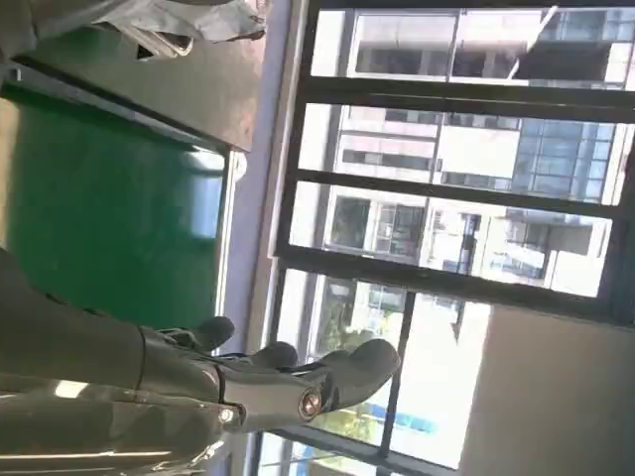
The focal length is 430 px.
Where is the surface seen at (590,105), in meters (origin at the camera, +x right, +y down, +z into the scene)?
(1.495, -0.728, 2.474)

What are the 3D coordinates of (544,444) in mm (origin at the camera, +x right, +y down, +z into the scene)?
(1262, 1158, 2482)

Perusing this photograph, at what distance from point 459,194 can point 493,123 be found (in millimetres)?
457

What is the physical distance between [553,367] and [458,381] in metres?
0.51

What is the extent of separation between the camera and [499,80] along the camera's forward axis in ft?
8.48

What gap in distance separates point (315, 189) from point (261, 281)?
0.71 meters

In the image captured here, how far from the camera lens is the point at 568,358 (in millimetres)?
2479

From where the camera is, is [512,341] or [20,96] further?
[512,341]

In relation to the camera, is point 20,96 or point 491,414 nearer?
point 20,96

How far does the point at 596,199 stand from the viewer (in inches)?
98.35

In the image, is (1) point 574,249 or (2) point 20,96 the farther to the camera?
(1) point 574,249

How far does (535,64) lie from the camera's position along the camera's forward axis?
2.53 m

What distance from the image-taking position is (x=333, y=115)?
9.360ft

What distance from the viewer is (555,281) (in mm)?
2550

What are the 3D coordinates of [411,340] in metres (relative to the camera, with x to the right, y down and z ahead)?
(0.582, 0.644, 2.740)

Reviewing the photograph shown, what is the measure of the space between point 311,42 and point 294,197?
103.4 cm

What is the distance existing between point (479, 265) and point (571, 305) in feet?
1.71

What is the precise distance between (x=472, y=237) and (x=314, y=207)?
3.306ft

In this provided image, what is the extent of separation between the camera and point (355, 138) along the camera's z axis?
2826 millimetres

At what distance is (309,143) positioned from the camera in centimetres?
289.6

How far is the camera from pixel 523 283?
2.60 m
